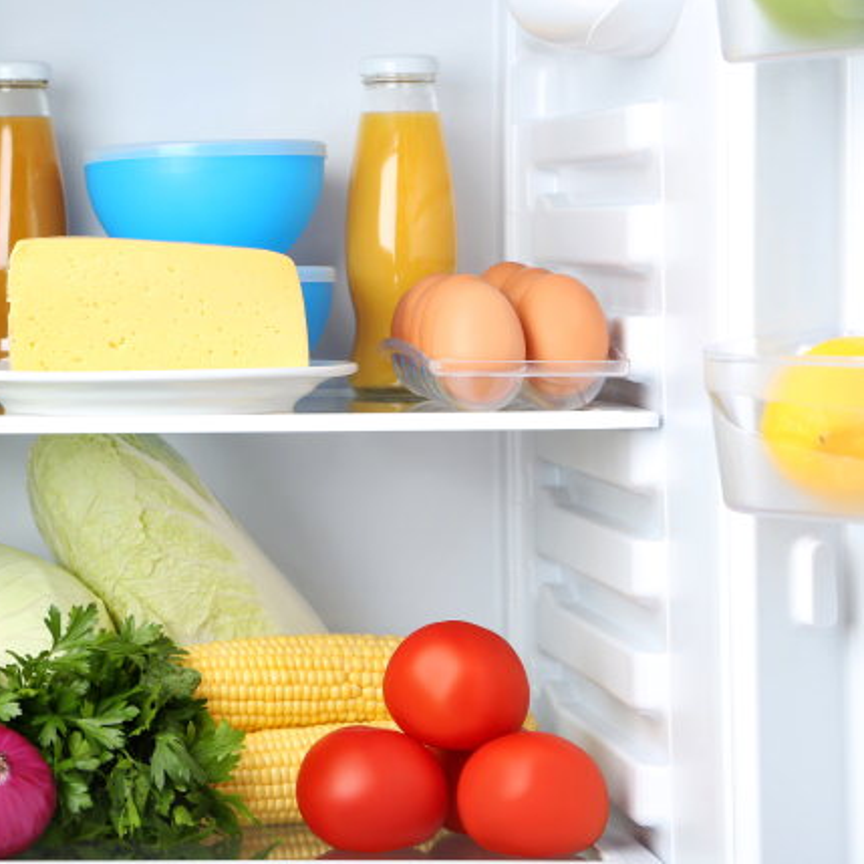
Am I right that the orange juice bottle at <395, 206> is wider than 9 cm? No.
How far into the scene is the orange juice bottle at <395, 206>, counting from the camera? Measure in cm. Approx. 145.2 cm.
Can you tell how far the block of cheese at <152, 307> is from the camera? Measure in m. Approx. 1.321 m.
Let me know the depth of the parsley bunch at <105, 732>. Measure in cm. Approx. 128.6 cm.
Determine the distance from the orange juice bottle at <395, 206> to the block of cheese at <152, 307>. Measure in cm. Approx. 19.4 cm.
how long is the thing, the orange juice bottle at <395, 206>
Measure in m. Approx. 0.182 m.
